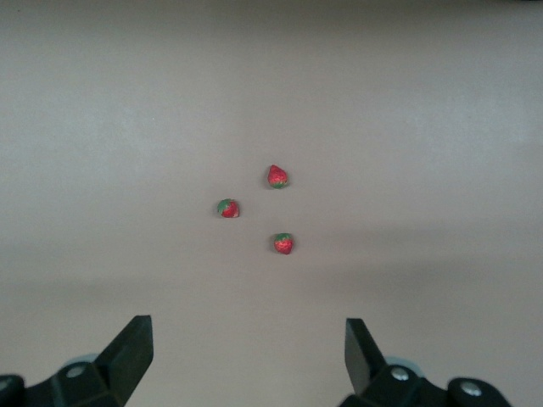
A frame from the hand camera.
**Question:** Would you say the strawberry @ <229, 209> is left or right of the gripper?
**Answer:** Left.

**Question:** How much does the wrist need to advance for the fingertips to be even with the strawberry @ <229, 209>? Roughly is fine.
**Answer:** 15 inches.

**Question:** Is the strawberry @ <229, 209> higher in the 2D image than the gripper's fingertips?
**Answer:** Yes.

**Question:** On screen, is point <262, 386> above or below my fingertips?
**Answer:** Below.

